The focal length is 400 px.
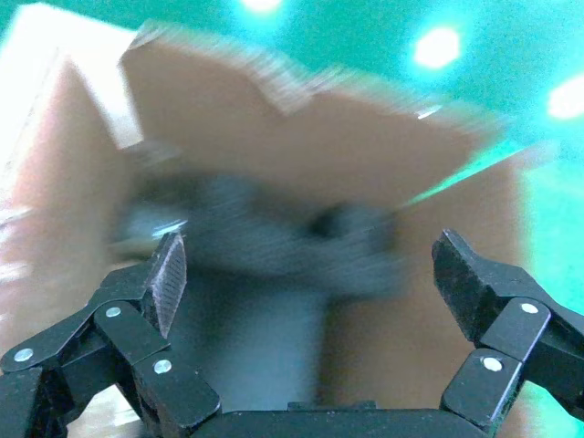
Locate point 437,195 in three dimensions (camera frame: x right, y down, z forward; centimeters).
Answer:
(9.5, -1.5, 26.1)

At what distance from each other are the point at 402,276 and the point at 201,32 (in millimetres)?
334

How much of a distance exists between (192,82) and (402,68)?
0.344 metres

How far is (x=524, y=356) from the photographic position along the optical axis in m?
0.090

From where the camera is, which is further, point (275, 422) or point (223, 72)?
point (223, 72)

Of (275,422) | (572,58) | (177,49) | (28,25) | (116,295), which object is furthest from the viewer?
(572,58)

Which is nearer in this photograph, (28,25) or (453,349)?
(453,349)

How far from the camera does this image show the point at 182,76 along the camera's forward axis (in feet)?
0.720

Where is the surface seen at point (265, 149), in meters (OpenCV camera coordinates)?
(-0.017, -0.046, 0.264)

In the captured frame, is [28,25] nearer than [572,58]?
Yes

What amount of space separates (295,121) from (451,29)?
1.308 feet

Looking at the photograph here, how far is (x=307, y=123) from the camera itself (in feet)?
0.775

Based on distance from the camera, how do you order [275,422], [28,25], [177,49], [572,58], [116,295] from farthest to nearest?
[572,58] > [28,25] > [177,49] > [116,295] > [275,422]

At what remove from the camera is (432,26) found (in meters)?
0.513

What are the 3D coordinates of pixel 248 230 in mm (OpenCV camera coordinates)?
(-33, 9, 298)

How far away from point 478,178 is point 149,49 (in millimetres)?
196

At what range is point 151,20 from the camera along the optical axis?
0.414m

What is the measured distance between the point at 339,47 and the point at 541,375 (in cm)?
43.8

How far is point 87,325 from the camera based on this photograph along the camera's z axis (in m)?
0.105

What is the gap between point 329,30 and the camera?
1.544 feet

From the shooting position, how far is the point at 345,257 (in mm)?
294

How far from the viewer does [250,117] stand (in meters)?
0.239

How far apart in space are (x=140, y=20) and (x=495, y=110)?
1.438ft
